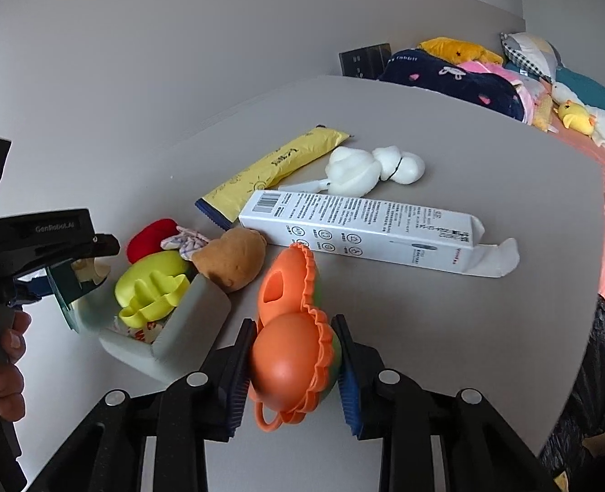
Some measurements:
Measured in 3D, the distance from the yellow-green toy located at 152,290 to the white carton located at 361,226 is 126 mm.
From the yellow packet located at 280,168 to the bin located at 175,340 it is 154 mm.
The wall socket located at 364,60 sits 495 mm from the camera.
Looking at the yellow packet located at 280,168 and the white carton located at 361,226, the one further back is the yellow packet.
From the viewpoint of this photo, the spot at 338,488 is 84 mm away.
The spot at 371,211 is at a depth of 153 mm.
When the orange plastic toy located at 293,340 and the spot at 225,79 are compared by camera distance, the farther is the spot at 225,79.
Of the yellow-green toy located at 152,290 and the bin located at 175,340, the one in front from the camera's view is the bin.
